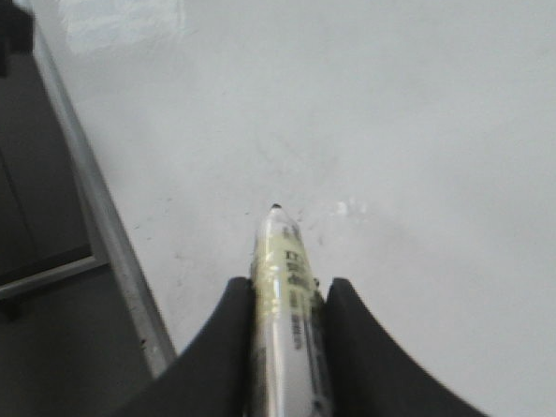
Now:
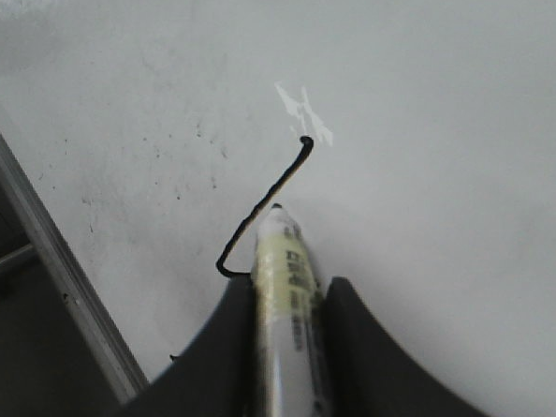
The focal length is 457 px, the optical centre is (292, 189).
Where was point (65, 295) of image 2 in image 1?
[143, 341]
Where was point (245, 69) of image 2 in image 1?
[353, 173]
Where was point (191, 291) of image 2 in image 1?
hidden
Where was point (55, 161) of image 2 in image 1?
[155, 215]
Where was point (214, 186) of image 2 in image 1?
hidden
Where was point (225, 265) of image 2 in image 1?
hidden
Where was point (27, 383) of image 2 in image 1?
[17, 414]
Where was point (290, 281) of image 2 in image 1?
moved
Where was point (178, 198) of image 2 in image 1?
hidden
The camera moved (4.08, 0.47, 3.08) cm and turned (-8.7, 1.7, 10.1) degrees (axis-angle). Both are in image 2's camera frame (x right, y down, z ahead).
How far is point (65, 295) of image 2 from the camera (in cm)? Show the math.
Same point in image 1: (143, 341)
Lens distortion: small
Without the rotation = (143, 341) rotated by (8.7, -1.7, -10.1) degrees = (157, 292)
Shift in x = 157 − 65 = 92 px
Pixels from centre = 157 − 292 = -135 px
Depth = (focal length × move right − pixels from centre × move ahead) ÷ shift = (457 × 4.08 − (-135) × 3.08) ÷ 92 = (1864.56 − (-415.8)) ÷ 92 = 2280.36 ÷ 92 = 24.8 cm
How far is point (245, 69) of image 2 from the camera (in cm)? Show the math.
Same point in image 1: (353, 173)
Lens distortion: small
Without the rotation = (353, 173) rotated by (8.7, -1.7, -10.1) degrees = (330, 94)
Shift in x = 330 − 245 = 85 px
Pixels from centre = 330 − 292 = 38 px
Depth = (focal length × move right − pixels from centre × move ahead) ÷ shift = (457 × 4.08 − 38 × 3.08) ÷ 85 = (1864.56 − 117.04) ÷ 85 = 1747.52 ÷ 85 = 20.6 cm
